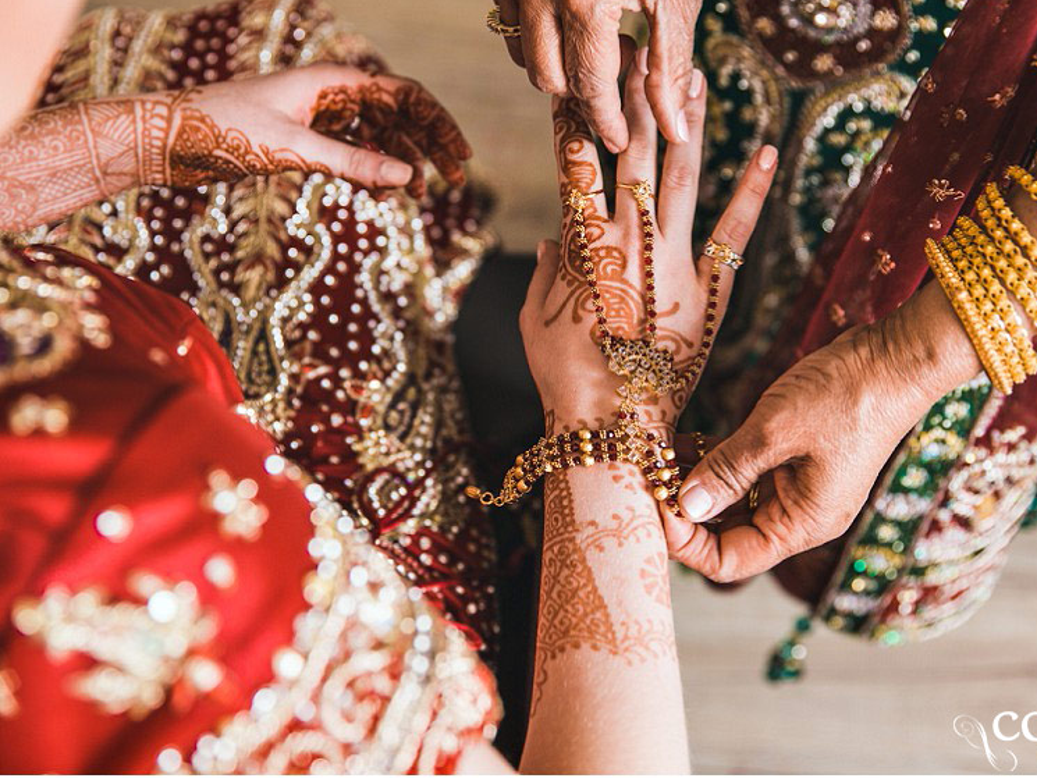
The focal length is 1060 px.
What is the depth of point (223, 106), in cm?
47.0
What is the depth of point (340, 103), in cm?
49.1
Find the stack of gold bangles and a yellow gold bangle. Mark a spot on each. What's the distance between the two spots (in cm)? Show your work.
Stack of gold bangles: at (1019, 274), depth ~ 37.6 cm
Yellow gold bangle: at (968, 316), depth ~ 38.2 cm
Difference across the image ~ 2.2 cm
Depth difference = 38.2 - 37.6 = 0.6 cm
Distance = sqrt(difference across the image**2 + depth difference**2) = sqrt(2.2**2 + 0.6**2) = 2.3 cm
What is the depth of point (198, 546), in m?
0.284
